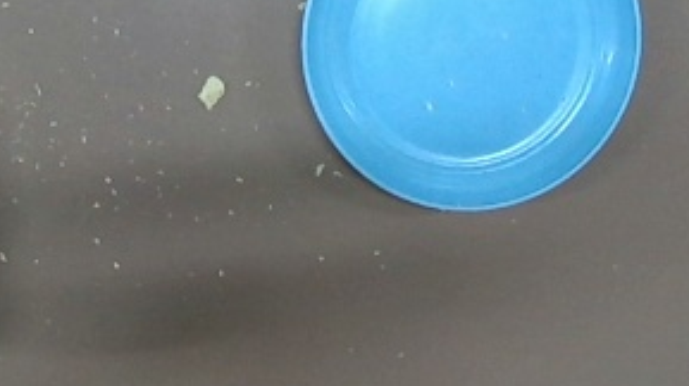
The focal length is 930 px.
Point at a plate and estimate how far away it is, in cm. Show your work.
Position in the image: (473, 10)
Endpoints: (303, 39), (640, 39)
Span in pixels = 640 − 303 = 337 px
Physical span ≈ 19.6 cm
Depth = focal length × physical span / span in pixels = 930 × 19.6 / 337 = 54.1 cm
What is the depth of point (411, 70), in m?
0.552
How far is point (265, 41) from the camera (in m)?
0.557
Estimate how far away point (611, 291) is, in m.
0.582
